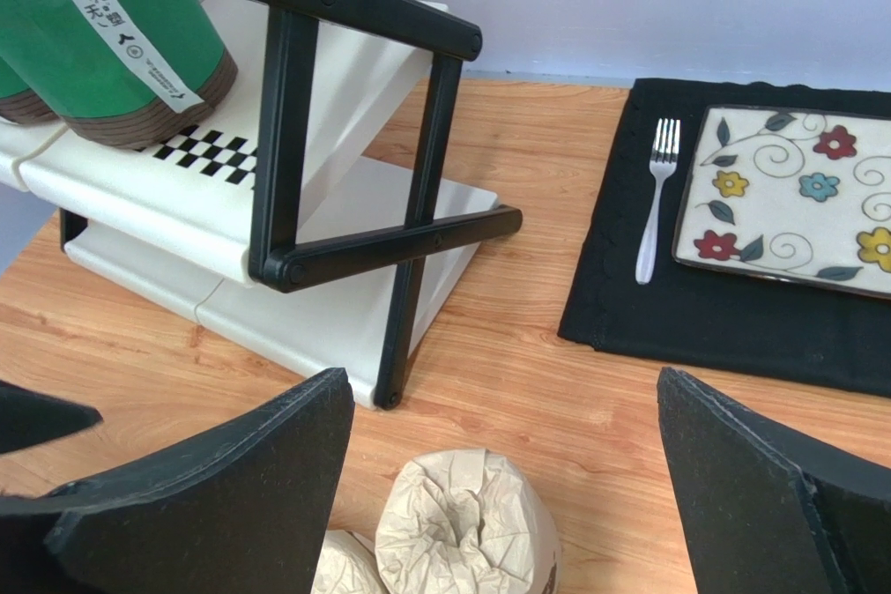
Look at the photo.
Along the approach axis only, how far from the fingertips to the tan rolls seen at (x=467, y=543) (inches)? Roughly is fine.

1 inch

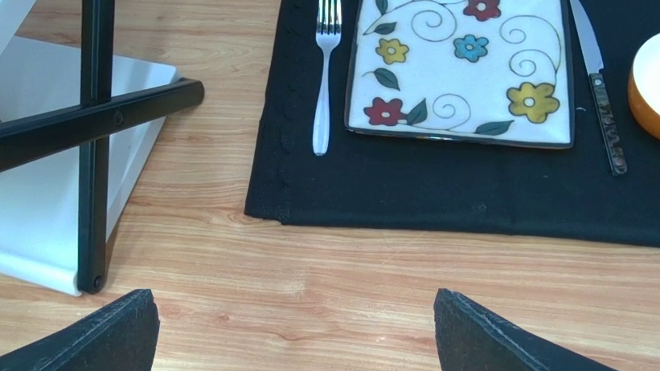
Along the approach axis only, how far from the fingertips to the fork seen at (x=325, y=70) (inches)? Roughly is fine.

16 inches

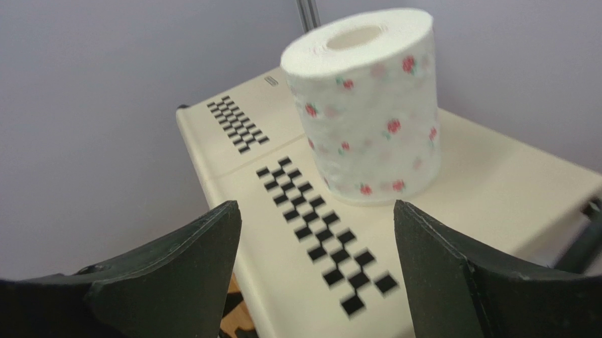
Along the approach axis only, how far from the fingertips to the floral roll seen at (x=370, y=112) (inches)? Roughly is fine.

3 inches

